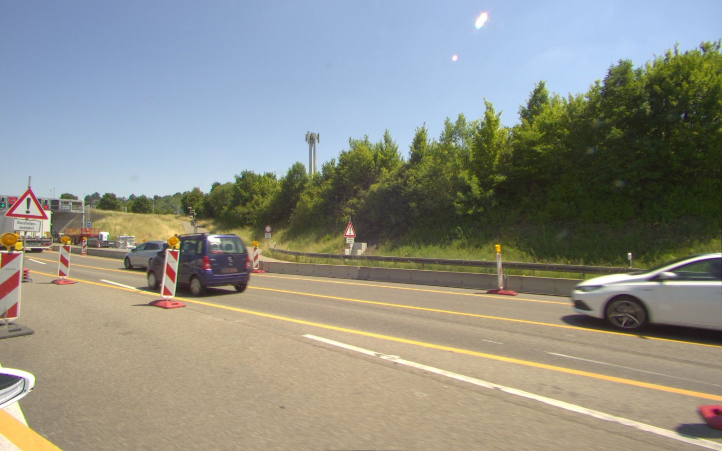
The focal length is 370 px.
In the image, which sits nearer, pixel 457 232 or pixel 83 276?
pixel 83 276

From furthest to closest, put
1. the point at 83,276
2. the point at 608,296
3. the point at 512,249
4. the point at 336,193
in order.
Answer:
the point at 336,193 → the point at 512,249 → the point at 83,276 → the point at 608,296

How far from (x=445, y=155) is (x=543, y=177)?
6.76 metres

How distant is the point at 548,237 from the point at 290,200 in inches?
1726

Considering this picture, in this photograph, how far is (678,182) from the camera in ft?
67.0

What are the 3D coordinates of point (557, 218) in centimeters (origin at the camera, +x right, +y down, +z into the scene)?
(1200, -81, 2261)

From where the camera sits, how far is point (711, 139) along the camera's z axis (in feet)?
62.5

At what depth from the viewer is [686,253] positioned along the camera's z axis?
54.9ft

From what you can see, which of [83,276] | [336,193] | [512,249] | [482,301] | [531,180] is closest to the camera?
[482,301]

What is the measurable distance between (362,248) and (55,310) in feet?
74.5

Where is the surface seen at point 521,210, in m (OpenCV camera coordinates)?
(10.85, -1.44, 25.13)

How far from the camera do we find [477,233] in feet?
82.6

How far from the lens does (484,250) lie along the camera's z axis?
22649mm

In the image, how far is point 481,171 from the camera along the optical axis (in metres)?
28.5

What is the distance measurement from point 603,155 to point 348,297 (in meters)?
17.8

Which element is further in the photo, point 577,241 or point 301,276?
point 577,241

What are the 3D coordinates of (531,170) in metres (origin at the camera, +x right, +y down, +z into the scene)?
(11.15, -3.93, 24.17)

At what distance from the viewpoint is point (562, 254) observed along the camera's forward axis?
19510 millimetres

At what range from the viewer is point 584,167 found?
22017 millimetres

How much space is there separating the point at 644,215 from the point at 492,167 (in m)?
9.75

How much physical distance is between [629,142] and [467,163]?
379 inches

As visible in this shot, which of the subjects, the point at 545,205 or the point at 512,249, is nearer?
the point at 512,249

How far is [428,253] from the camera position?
23.5 metres
